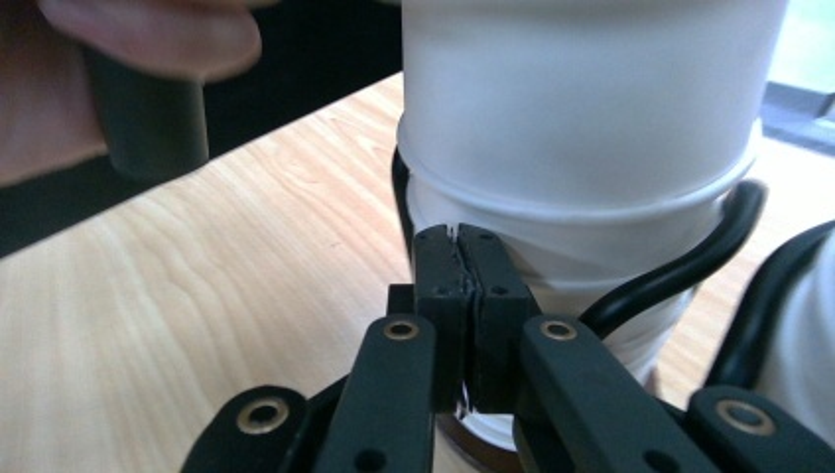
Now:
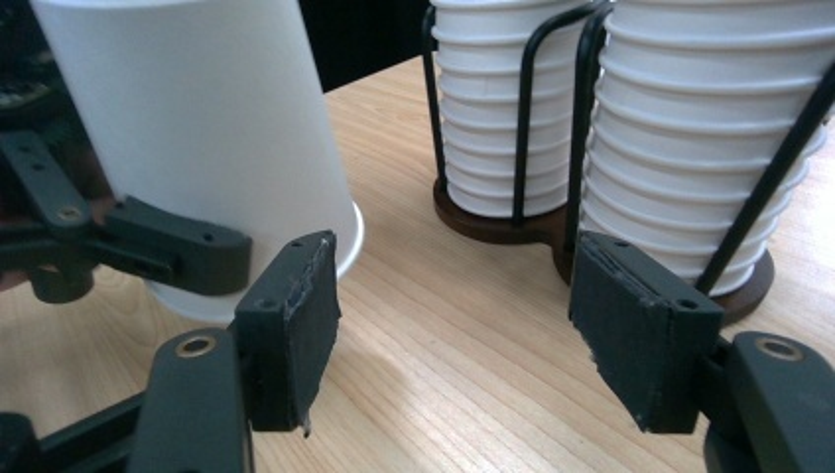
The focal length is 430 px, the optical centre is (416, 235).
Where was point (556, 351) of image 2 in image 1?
out of view
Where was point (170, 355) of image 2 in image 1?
on the gripper
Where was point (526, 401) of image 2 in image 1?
out of view
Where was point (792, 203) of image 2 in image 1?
out of view
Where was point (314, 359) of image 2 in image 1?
on the gripper
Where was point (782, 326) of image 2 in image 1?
out of view
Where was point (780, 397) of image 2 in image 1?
on the gripper
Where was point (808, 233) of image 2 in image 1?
out of view
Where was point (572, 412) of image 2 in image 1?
out of view
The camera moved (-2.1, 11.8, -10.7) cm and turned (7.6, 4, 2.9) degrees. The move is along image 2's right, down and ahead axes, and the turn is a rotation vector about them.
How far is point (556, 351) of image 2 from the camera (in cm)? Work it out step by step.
Same point in image 1: out of view, so can't triangulate
Estimated depth ≈ 20.5 cm
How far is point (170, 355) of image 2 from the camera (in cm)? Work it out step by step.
Same point in image 1: it moves with the camera, so can't triangulate
Estimated depth ≈ 6.2 cm
